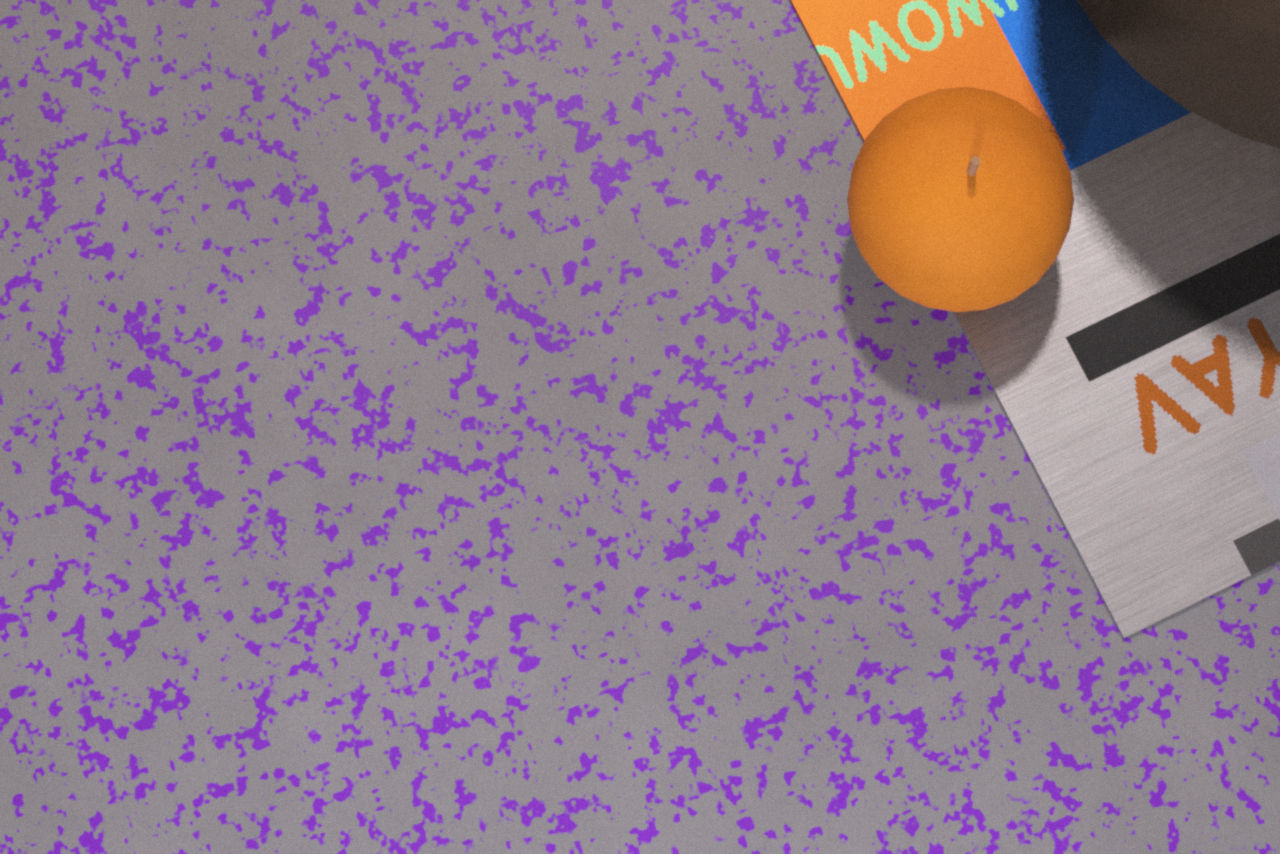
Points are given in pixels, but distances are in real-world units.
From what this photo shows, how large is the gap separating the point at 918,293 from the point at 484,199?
13.2 cm

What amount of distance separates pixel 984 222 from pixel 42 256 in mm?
271

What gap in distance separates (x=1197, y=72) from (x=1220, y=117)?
0.03 metres

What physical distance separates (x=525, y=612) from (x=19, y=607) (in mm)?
143

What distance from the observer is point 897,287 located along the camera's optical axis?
799 mm

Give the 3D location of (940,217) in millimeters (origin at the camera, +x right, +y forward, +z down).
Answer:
(81, 777, -56)

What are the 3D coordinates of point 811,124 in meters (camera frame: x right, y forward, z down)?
(0.050, 0.841, -0.088)

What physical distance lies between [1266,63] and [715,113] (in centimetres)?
16.0

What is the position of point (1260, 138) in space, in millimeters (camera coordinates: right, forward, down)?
(179, 834, -83)

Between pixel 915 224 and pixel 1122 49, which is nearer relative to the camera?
pixel 915 224

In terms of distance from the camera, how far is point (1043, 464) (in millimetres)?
820

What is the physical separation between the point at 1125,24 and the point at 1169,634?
0.567 feet

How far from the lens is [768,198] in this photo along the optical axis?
83.7cm

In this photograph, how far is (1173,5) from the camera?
2.556ft

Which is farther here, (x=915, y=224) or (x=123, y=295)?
(x=123, y=295)

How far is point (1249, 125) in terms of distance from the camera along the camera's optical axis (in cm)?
82.6

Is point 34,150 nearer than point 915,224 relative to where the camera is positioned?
No

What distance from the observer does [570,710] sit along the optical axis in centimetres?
80.9

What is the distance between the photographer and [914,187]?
0.78m

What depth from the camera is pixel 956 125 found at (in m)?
0.78

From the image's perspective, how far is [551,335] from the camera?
82.9 centimetres
